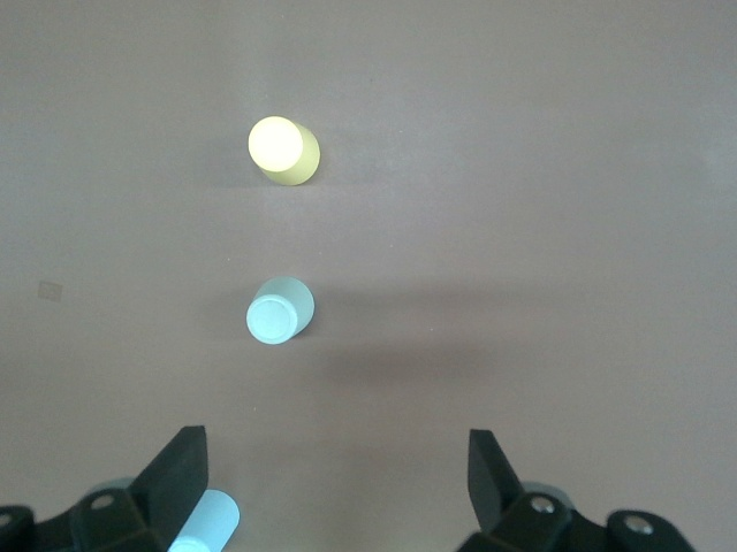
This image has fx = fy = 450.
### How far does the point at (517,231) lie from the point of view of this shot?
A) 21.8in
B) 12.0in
A) 21.8in

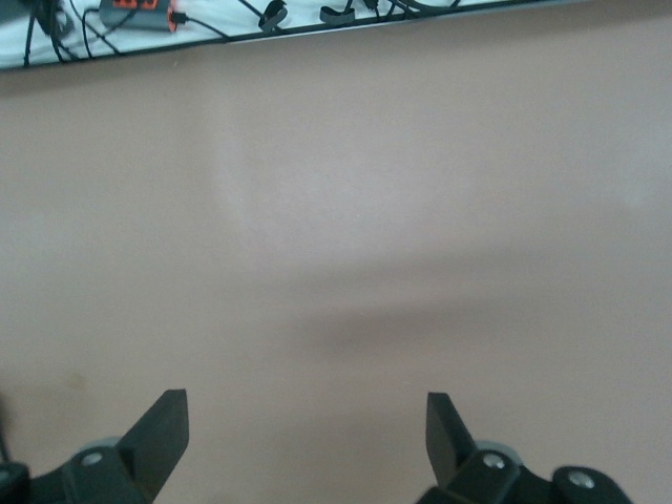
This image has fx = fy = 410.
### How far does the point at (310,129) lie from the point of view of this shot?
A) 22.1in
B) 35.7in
A) 22.1in

